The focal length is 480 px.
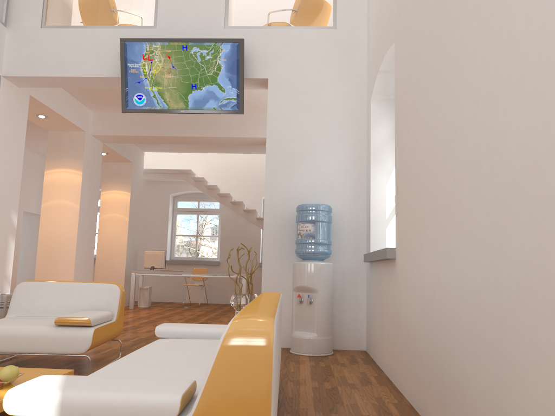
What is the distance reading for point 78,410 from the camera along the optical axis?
1412 mm

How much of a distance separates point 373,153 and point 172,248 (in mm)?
8102

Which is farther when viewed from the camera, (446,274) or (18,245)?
(18,245)

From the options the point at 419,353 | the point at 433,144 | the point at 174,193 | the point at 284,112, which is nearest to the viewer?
the point at 433,144

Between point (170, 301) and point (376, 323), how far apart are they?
26.5ft

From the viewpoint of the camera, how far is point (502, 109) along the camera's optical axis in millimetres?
1712

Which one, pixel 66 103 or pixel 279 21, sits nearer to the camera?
pixel 279 21

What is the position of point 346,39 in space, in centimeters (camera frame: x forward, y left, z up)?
(552, -79, 193)

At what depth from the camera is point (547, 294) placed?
1.38 metres

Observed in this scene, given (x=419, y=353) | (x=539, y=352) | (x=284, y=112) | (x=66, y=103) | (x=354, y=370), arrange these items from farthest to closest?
(x=66, y=103) → (x=284, y=112) → (x=354, y=370) → (x=419, y=353) → (x=539, y=352)

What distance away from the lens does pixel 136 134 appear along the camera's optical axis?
26.4 feet

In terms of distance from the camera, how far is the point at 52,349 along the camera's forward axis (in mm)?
3451

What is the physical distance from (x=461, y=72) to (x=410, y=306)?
5.03ft

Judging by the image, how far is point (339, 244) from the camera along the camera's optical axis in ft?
17.1

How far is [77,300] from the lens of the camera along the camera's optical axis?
4104mm

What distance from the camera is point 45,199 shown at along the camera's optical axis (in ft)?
25.5

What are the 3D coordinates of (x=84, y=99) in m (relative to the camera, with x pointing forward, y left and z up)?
(7.55, 3.03, 1.70)

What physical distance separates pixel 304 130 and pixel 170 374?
12.6 feet

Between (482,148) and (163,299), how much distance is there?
34.8 ft

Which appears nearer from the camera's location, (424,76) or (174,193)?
(424,76)

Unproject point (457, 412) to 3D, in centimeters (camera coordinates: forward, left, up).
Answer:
(213, -80, -91)

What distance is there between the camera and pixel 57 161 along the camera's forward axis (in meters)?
7.85

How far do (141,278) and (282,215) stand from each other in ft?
19.9
